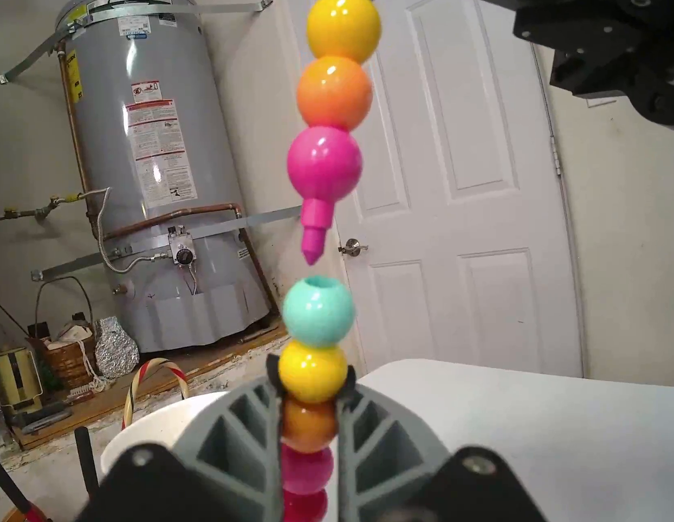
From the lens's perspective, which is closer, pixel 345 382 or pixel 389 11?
pixel 345 382

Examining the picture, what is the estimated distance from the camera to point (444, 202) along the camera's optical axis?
127.6 centimetres

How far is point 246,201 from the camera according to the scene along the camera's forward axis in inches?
70.69

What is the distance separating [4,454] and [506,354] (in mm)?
1469

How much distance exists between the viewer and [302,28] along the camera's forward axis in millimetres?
1463

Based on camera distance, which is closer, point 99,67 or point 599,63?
point 599,63

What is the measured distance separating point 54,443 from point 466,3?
1.663m

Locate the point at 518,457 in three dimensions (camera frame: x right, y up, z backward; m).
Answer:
(0.149, -0.158, -0.304)

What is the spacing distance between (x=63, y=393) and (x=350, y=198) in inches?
48.12

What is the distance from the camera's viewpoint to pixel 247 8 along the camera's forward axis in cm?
150.2

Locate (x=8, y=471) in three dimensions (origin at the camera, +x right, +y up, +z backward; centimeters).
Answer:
(-80.3, -51.6, -77.9)

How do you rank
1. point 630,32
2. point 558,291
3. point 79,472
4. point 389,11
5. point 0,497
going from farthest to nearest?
point 389,11, point 558,291, point 79,472, point 0,497, point 630,32

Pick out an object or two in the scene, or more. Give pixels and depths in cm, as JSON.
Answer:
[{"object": "white panelled door", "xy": [457, 155], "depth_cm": 121.8}]

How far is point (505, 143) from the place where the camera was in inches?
44.18

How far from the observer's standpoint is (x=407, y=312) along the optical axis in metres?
1.447

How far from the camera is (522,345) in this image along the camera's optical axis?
1.200 m

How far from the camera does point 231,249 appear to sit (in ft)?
4.895

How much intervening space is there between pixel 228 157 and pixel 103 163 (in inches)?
19.52
